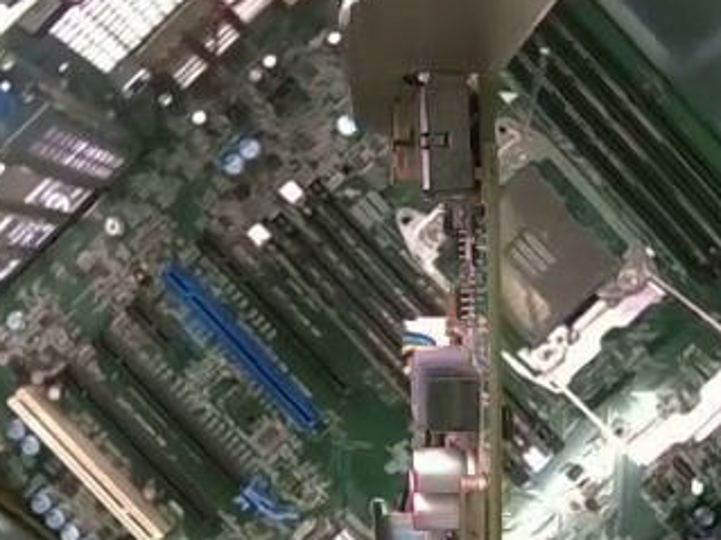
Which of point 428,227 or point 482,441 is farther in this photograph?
point 428,227

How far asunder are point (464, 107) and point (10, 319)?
0.311 m

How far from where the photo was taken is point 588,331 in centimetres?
36.8

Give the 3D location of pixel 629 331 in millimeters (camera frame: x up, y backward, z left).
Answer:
(-26, -373, -114)

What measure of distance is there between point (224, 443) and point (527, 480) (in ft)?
0.424

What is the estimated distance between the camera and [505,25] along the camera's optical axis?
107 mm

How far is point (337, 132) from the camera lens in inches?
14.92

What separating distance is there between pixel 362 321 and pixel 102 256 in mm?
114

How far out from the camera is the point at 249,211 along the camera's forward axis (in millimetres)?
380

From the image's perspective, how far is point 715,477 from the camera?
1.218 feet

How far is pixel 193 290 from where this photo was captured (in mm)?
371

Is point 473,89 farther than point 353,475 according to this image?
No

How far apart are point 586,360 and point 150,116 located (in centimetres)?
20.7

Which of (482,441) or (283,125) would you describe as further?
(283,125)

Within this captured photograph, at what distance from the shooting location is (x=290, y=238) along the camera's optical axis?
0.377m

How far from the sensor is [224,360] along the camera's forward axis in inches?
14.94

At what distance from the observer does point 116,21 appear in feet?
1.036

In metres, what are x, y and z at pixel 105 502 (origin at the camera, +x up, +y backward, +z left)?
(-0.097, -0.366, 0.106)

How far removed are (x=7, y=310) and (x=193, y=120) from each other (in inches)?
4.47

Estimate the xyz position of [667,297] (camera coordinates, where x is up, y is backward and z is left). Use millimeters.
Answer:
(-12, -372, -130)

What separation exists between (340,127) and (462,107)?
0.256m
